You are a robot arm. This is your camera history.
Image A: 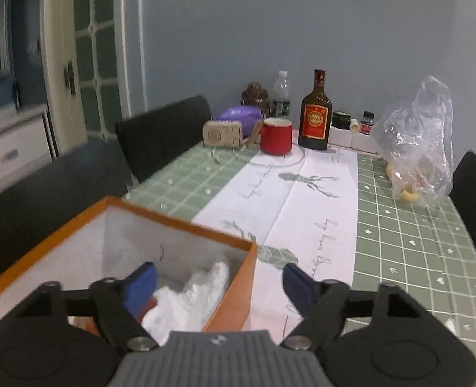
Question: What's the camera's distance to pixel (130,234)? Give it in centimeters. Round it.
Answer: 33

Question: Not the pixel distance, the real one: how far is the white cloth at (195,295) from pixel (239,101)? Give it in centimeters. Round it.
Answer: 87

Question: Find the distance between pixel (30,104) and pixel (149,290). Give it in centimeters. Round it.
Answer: 222

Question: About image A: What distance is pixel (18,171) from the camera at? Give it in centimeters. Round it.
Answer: 134

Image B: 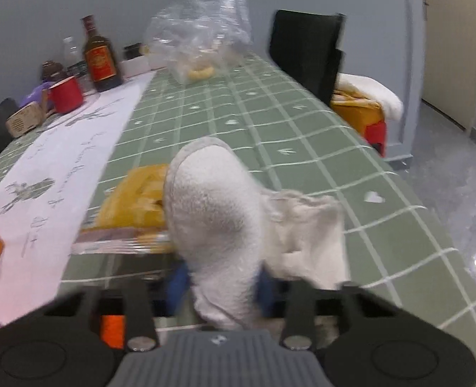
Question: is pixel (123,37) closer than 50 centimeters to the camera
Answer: No.

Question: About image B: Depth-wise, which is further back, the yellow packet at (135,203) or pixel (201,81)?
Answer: pixel (201,81)

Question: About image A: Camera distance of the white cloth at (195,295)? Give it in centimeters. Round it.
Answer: 27

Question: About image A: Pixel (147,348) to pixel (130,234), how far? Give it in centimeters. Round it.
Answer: 31

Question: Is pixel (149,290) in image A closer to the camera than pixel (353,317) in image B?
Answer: No.

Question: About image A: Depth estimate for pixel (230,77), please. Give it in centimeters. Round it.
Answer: 97

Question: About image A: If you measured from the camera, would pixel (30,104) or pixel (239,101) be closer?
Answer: pixel (239,101)

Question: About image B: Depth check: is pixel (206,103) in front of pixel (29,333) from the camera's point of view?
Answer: No.

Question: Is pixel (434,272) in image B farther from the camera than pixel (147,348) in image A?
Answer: Yes.

